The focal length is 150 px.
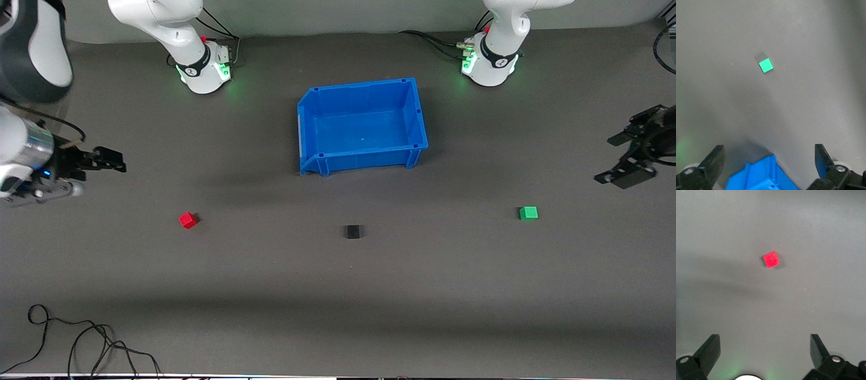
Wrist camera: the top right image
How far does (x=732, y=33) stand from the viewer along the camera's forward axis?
509 millimetres

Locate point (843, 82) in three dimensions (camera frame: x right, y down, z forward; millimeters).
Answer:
(264, -46, 544)

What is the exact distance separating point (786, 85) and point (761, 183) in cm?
34.8

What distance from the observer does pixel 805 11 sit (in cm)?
47.7

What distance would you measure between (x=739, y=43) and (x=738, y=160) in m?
0.48

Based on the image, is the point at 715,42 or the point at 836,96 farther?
the point at 836,96

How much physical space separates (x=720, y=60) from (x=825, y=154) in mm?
499

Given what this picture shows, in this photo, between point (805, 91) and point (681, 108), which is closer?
point (805, 91)

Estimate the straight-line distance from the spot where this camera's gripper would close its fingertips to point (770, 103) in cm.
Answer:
41.9

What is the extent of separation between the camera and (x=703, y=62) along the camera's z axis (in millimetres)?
545

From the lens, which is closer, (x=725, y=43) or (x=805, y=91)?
(x=725, y=43)

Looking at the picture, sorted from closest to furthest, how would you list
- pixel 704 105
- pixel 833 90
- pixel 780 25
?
pixel 780 25
pixel 833 90
pixel 704 105

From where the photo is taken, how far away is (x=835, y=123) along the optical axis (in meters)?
0.60

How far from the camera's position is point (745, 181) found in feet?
1.93

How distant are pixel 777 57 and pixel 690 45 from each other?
0.29m

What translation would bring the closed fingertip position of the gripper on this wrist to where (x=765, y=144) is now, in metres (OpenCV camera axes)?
(-0.021, 0.142, 0.478)

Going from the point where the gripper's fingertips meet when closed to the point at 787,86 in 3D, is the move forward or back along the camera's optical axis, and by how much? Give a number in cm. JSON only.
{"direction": "forward", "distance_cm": 39.4}

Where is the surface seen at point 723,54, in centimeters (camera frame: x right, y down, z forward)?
(-16.1, -13.8, 53.2)

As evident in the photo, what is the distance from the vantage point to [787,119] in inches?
23.65

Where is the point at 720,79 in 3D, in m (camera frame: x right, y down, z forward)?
(-0.180, -0.055, 0.562)

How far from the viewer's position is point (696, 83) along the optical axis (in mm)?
569

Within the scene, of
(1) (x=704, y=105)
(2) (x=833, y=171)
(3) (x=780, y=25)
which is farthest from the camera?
(1) (x=704, y=105)

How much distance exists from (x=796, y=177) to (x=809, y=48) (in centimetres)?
57.0

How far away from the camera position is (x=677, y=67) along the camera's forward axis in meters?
0.55

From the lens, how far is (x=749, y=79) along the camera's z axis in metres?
0.56

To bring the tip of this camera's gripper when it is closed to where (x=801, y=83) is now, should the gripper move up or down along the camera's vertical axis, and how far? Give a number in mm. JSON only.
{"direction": "up", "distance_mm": 105}

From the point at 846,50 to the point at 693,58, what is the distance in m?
0.53
